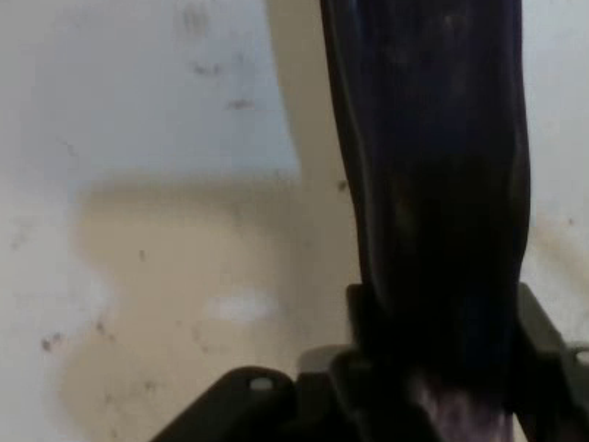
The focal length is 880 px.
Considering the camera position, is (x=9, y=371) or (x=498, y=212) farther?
(x=9, y=371)

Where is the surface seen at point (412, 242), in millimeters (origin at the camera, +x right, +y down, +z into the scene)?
(21, 4, 156)

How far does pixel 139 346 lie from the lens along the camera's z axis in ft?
0.83

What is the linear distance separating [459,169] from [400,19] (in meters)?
0.03

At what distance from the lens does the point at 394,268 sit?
15.8 cm

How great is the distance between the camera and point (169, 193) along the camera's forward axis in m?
0.24

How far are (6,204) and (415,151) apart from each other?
0.456 feet

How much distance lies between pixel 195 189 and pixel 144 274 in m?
0.03

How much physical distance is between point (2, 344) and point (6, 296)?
14 millimetres

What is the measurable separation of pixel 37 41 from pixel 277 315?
0.10 m

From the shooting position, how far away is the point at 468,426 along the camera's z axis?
16.7 centimetres

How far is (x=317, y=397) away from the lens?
0.469 ft

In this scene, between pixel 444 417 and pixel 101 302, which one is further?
pixel 101 302

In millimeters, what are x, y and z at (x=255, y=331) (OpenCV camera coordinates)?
(-11, 31, 250)

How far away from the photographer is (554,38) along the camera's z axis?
0.773ft

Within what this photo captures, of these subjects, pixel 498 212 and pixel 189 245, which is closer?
pixel 498 212

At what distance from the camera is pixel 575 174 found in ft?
0.79

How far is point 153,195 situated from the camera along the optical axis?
0.803 ft

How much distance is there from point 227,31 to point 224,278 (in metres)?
0.07

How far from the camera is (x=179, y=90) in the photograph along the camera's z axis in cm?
24.0

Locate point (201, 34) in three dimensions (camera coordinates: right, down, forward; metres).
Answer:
(-0.025, -0.051, 0.238)
